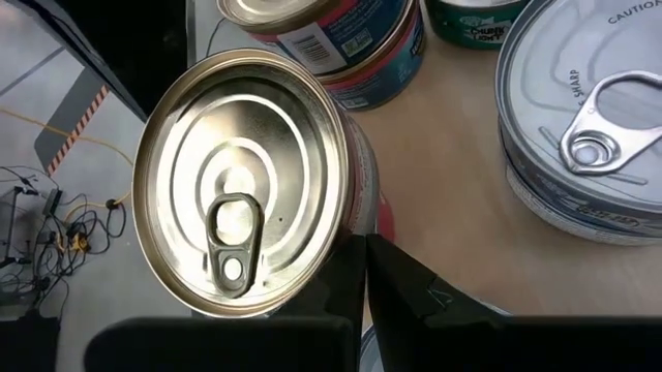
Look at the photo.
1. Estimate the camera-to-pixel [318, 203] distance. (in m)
0.10 m
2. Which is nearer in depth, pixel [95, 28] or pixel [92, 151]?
pixel [95, 28]
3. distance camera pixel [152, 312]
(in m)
1.51 m
